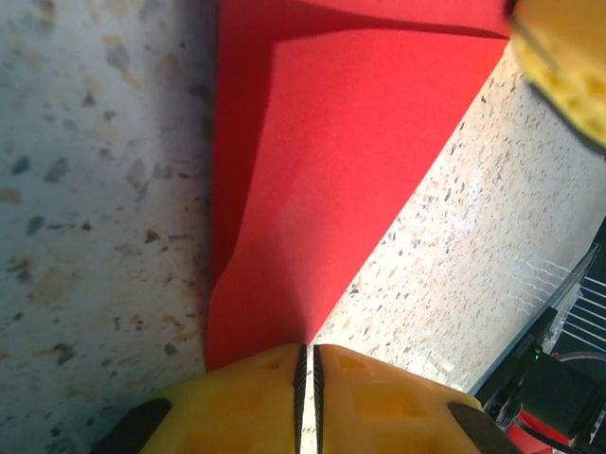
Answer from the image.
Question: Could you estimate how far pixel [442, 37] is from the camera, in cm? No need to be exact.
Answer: 8 centimeters

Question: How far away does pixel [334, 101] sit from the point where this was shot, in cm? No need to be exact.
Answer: 7 centimeters

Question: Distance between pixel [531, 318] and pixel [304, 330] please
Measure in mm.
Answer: 376 millimeters

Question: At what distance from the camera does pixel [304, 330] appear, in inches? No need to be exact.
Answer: 4 inches

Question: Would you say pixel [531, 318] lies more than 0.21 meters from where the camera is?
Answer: yes

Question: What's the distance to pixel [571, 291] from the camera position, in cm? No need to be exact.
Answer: 54 centimeters

